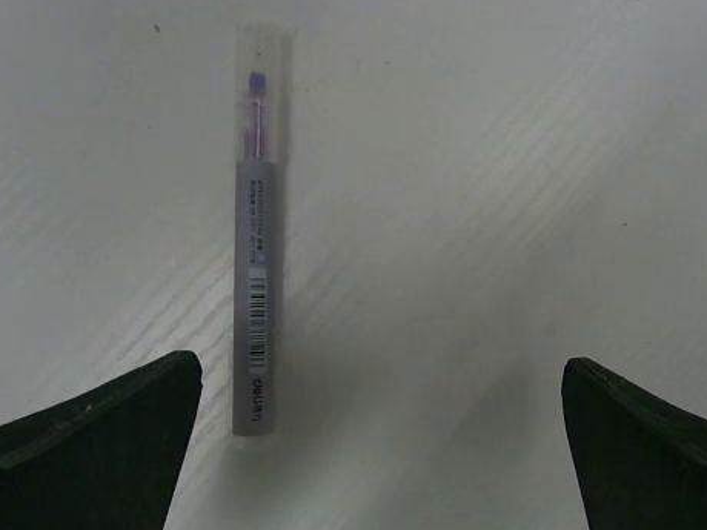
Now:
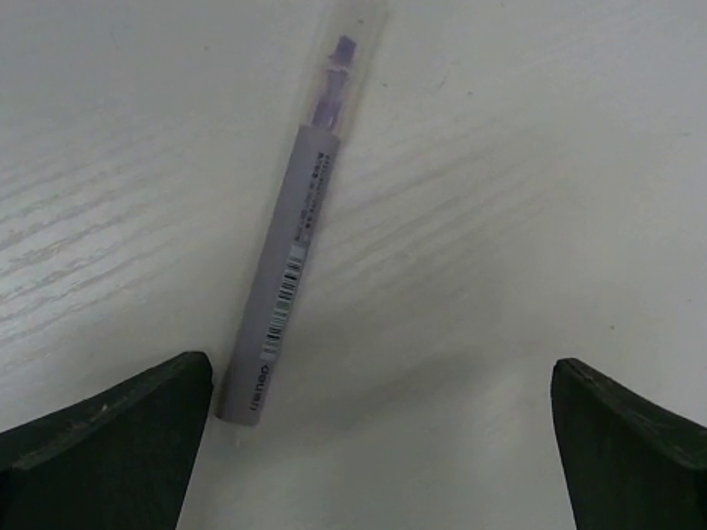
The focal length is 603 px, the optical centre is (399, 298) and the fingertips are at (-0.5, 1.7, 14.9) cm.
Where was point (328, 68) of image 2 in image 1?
[245, 104]
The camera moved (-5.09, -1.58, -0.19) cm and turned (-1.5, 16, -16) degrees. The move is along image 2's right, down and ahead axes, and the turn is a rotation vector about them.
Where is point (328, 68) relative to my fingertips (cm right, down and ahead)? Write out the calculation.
Match in image 1: (245, 104)
Lens distortion: small
With the camera's turn undone = (245, 104) rotated by (1.5, -16, 16) degrees = (119, 0)
Parallax in x = 119 − 328 = -209 px
Pixels from centre = 119 − 399 = -280 px
Depth = (focal length × move right − pixels from centre × move ahead) ÷ parallax = (603 × (-5.09) − (-280) × (-0.19)) ÷ (-209) = (-3069.27 − 53.2) ÷ (-209) = -3122.47 ÷ (-209) = 14.9 cm
Right of the camera = (x − centre x) × depth ÷ focal length = (328 − 399) × 14.9 ÷ 603 = -1.8 cm
Down from the camera = (y − centre y) × depth ÷ focal length = (68 − 298) × 14.9 ÷ 603 = -5.7 cm
From the fingertips = (right, down, depth) − fingertips = (-1.8, -5.7, 14.9) − (-0.5, 1.7, 14.9) = (-1.3, -7.4, 0.0) cm
Is that point where the fingertips would close? no
